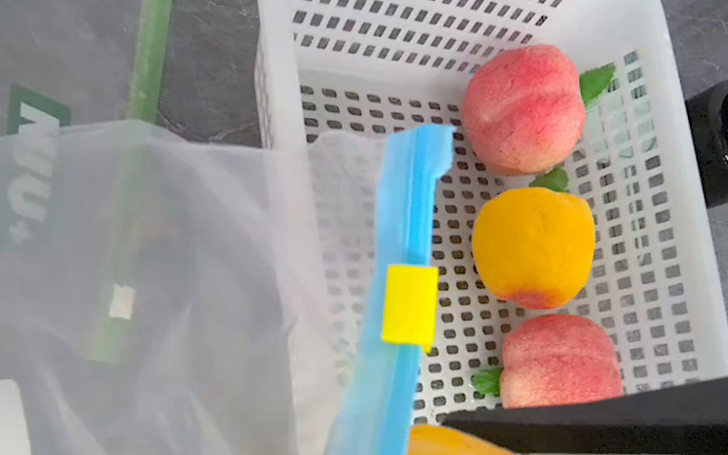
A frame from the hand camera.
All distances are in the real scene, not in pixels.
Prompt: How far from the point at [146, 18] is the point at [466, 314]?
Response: ~9.6 inches

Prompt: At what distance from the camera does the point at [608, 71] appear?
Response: ~15.9 inches

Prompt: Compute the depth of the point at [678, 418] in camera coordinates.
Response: ~4.8 inches

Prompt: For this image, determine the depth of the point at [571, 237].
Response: ~14.1 inches

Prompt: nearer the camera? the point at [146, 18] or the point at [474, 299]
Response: the point at [146, 18]

